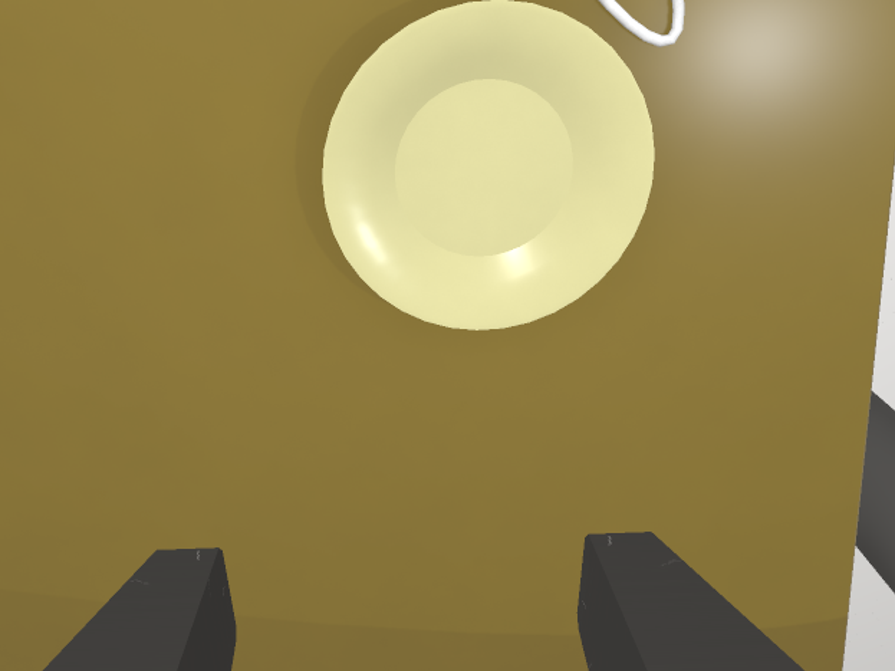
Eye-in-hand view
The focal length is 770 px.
1. What lateral correction lines the TCP up with the plate near [487, 164]? Answer in millimeters. Return JSON. Positive means right.
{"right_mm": 47}
2. Would a move to the left bring the gripper in line with pixel [127, 344]? Return JSON.
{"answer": true}
3. Is pixel [540, 500] on the gripper's right or left side? Return JSON.
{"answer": "right"}
4. Lateral offset, tool tip to pixel [411, 522]? Answer in millimeters. Return JSON. Use signs: + is right.
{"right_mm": 15}
5. Range to pixel [540, 500]? Answer in millimeters. Return JSON.
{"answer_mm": 453}
6. Along the approach axis only, how far from the fingertips to the plate near [487, 164]? Answer in millimeters. Return JSON.
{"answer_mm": 295}
